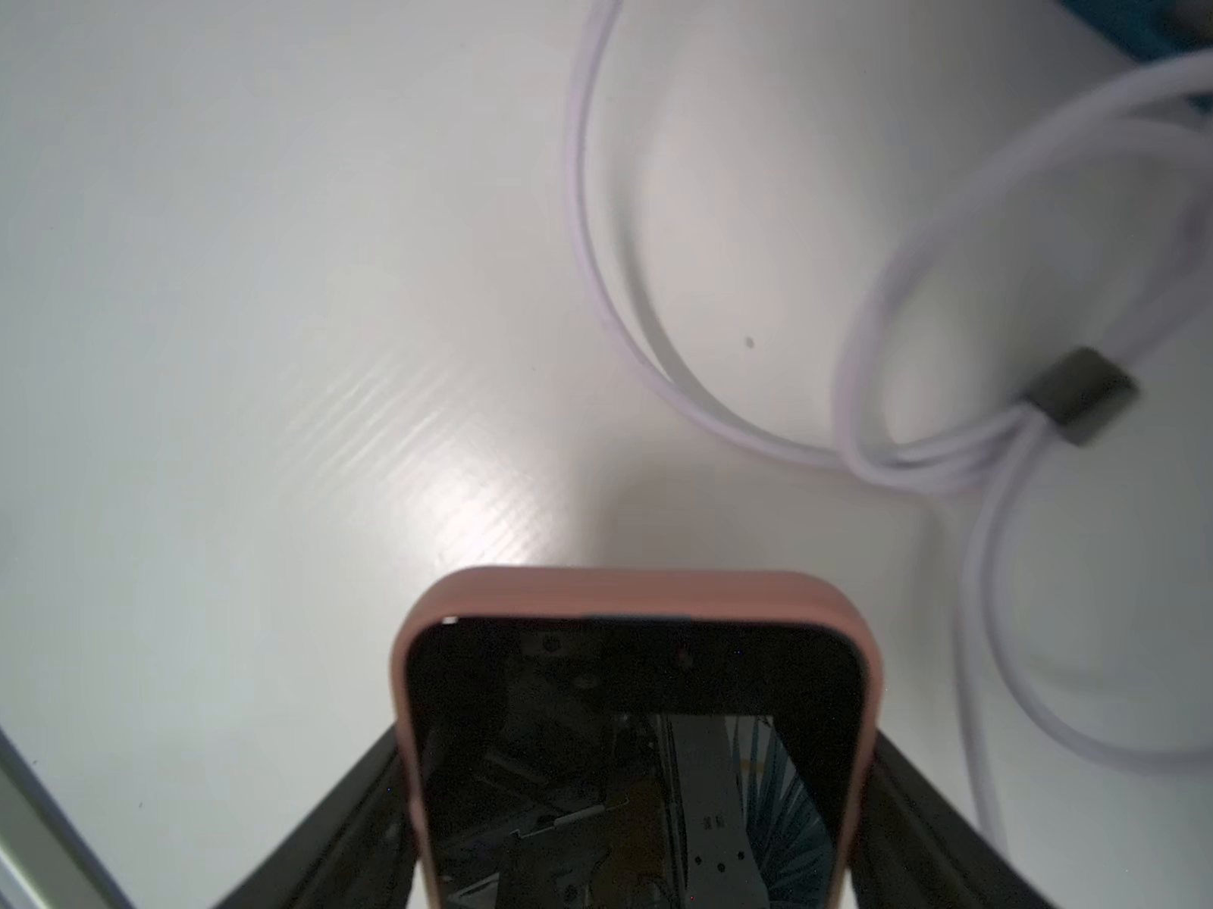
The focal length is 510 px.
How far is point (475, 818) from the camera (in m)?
0.079
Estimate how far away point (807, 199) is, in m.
0.112
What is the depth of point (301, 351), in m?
0.126
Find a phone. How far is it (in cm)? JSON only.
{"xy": [634, 727], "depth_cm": 7.6}
